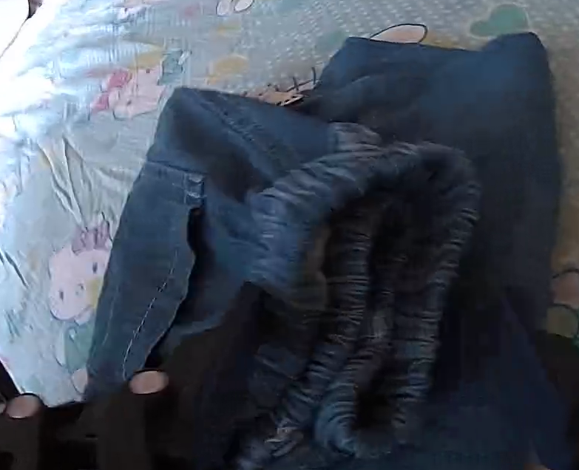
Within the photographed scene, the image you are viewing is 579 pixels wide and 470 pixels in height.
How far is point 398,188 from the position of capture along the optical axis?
0.115 meters

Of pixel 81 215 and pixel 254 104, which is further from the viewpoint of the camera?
pixel 81 215

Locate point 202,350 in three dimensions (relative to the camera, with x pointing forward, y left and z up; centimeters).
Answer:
(9.3, 1.9, -2.4)

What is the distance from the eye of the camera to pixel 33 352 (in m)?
0.283

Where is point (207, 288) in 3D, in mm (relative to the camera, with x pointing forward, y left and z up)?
(161, 30, -19)

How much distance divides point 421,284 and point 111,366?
133 millimetres

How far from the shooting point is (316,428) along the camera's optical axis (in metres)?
0.116

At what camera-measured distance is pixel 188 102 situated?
0.661 ft

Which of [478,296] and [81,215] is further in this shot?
[81,215]

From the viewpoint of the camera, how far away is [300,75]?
0.243 metres

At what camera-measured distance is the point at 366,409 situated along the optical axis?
0.379 feet

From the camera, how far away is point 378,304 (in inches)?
4.58

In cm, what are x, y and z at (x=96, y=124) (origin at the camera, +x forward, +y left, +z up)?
(36.3, 17.2, 9.0)

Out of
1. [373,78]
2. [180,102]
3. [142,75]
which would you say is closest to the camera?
[373,78]

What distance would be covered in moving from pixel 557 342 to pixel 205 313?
114 mm

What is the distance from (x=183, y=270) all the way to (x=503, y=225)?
0.370ft

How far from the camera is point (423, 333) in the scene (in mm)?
113

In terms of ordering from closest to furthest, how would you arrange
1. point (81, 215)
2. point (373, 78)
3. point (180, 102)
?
point (373, 78), point (180, 102), point (81, 215)

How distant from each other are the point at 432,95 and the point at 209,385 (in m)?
0.130

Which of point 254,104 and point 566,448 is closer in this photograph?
point 566,448

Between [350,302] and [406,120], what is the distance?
0.078 m

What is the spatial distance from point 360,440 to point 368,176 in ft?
0.228

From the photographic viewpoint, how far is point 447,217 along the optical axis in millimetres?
116
